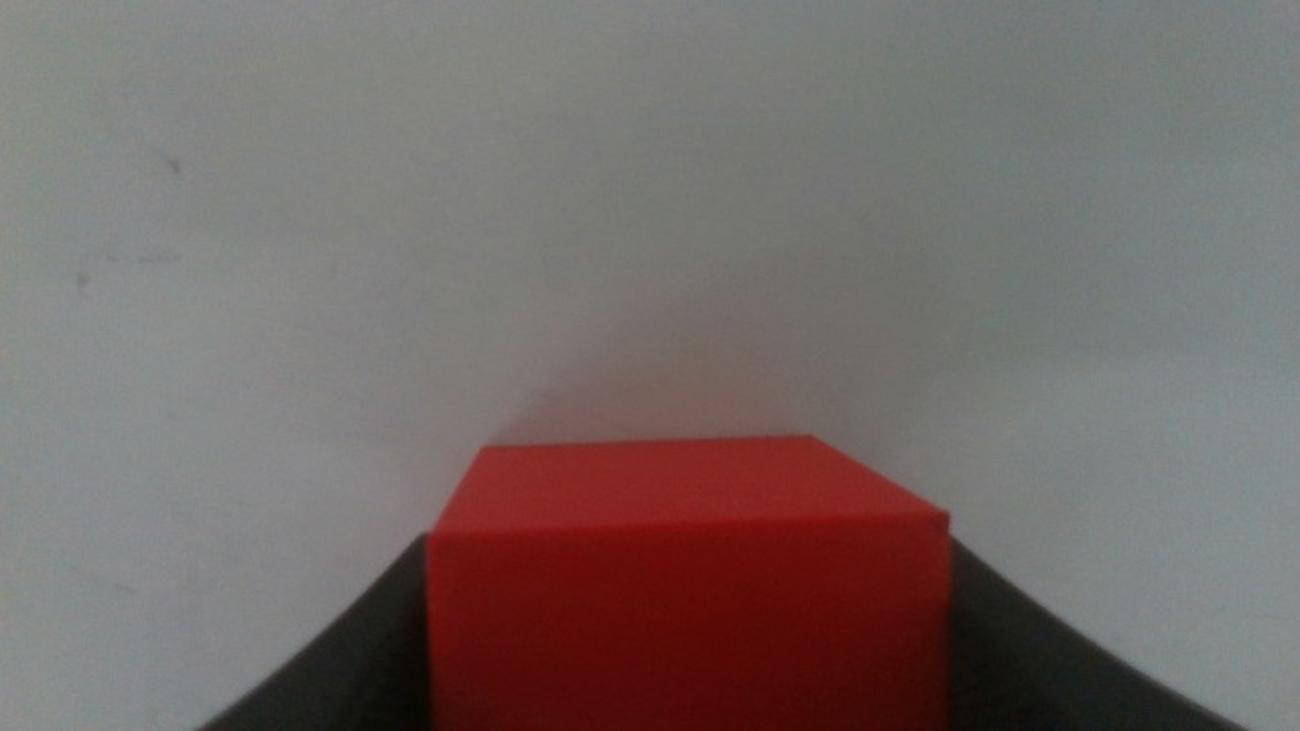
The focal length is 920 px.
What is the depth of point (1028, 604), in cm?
9.2
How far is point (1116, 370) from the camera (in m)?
0.147
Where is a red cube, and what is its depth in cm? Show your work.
Location: (687, 585)
Edges: (429, 583), (949, 583)
Size in the image = 949 - 429 = 520 px
True size ≈ 5.3 cm
Distance = focal length * true size / size in the image = 920 * 5.3 / 520 = 9.4 cm
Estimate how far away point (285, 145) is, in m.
0.130
